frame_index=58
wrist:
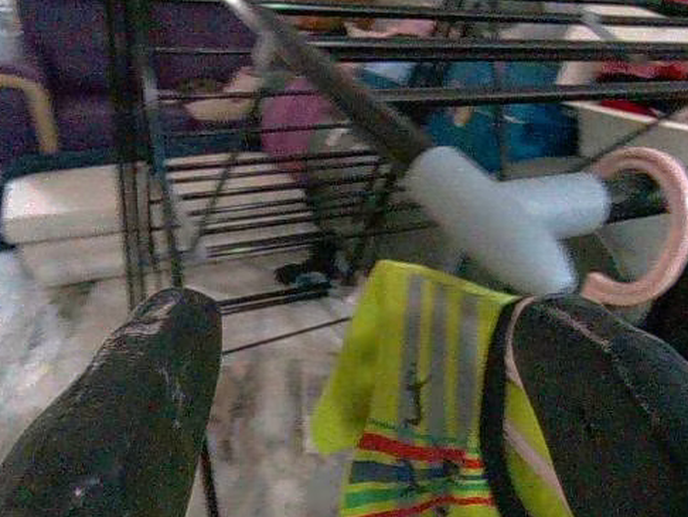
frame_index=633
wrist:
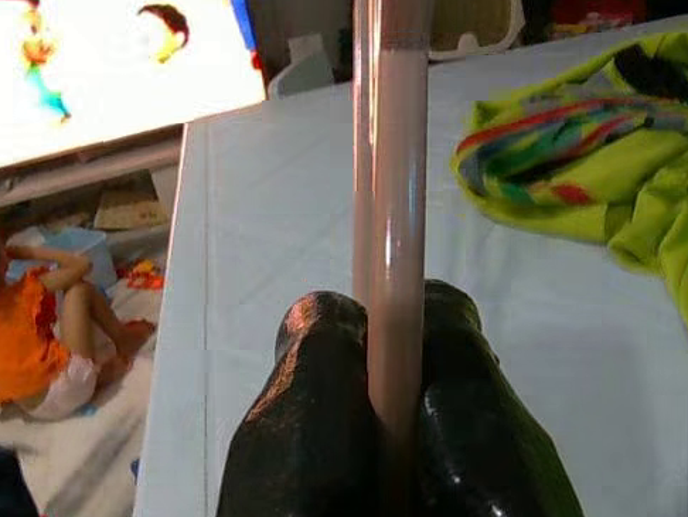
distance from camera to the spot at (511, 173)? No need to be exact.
approx. 35 cm
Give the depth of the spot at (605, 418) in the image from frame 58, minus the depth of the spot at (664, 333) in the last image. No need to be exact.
-19 cm
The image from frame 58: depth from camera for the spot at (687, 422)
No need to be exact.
approx. 6 cm
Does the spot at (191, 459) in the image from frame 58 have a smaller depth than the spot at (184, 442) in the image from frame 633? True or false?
true
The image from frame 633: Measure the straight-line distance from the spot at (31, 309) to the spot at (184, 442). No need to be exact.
approx. 117 cm
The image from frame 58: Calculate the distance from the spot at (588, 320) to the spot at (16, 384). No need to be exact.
approx. 132 cm
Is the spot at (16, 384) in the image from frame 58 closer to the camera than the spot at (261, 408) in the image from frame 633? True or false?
false
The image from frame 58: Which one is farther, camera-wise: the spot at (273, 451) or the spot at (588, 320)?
the spot at (273, 451)
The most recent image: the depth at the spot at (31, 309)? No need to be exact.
approx. 124 cm
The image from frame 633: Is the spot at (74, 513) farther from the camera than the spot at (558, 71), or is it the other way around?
the spot at (74, 513)
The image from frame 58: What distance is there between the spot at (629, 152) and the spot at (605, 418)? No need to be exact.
approx. 21 cm
